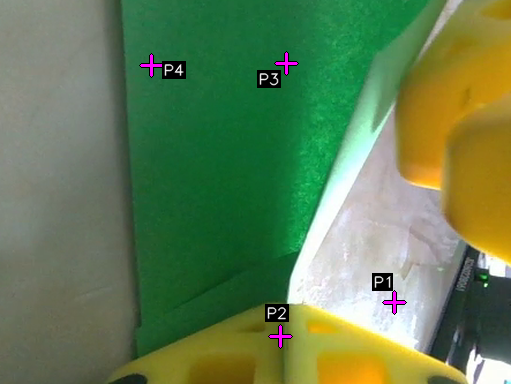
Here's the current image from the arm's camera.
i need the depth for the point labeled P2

approx. 7.8cm

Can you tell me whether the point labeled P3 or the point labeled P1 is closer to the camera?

the point labeled P3

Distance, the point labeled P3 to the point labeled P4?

approx. 2.9cm

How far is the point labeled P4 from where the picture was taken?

approx. 7.2cm

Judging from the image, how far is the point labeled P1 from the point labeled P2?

approx. 13.7cm

